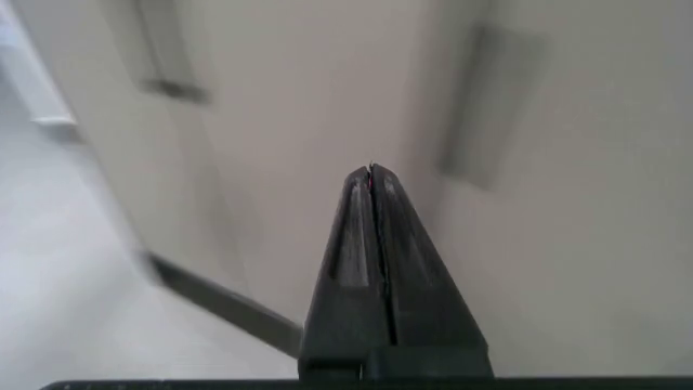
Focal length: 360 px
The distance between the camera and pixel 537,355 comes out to 22.5 centimetres.
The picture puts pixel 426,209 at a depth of 18.7 centimetres.
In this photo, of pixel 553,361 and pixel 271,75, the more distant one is pixel 553,361.
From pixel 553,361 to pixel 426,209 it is 13.8 centimetres.
